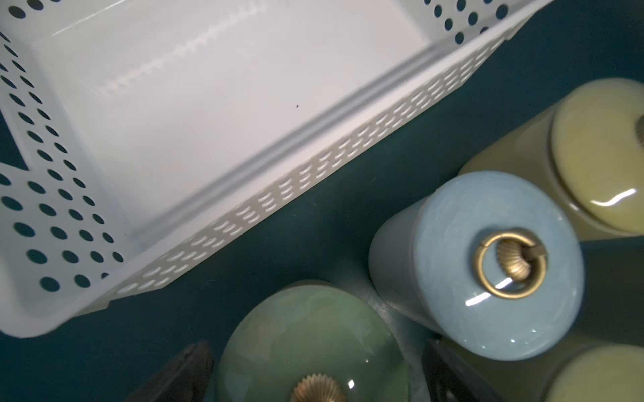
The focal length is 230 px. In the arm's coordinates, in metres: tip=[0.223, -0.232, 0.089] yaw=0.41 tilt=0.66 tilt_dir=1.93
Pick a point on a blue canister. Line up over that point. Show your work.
Blue canister: pixel (477, 263)
Spot straight below the gripper: (318, 344)
Error right in the picture: about 0.062 m
Error up in the picture: about 0.032 m
Picture right, in the arm's axes = (cos(yaw), sin(yaw)) = (cos(0.41), sin(0.41)) = (0.917, 0.399)
Picture up, in the arm's axes = (-sin(yaw), cos(yaw)) = (-0.399, 0.917)
Move = error right * picture right + error up * picture up = 0.062 * (0.917, 0.399) + 0.032 * (-0.399, 0.917) = (0.044, 0.054) m
Goal = tip + move = (0.223, -0.232) + (0.044, 0.054) = (0.267, -0.178) m
Length of the move = sqrt(0.044^2 + 0.054^2) = 0.070 m
Lined up to begin with (within 0.02 m)? 0.070 >= 0.02, so no
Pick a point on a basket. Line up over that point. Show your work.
Basket: pixel (182, 112)
Spot straight below the gripper: (318, 344)
Error right in the picture: about -0.111 m
Error up in the picture: about 0.149 m
Picture right, in the arm's axes = (cos(yaw), sin(yaw)) = (cos(0.41), sin(0.41)) = (0.917, 0.399)
Picture up, in the arm's axes = (-sin(yaw), cos(yaw)) = (-0.399, 0.917)
Move = error right * picture right + error up * picture up = -0.111 * (0.917, 0.399) + 0.149 * (-0.399, 0.917) = (-0.161, 0.092) m
Goal = tip + move = (0.223, -0.232) + (-0.161, 0.092) = (0.062, -0.140) m
Length of the move = sqrt((-0.161)^2 + 0.092^2) = 0.185 m
Lined up to begin with (within 0.02 m)? 0.185 >= 0.02, so no
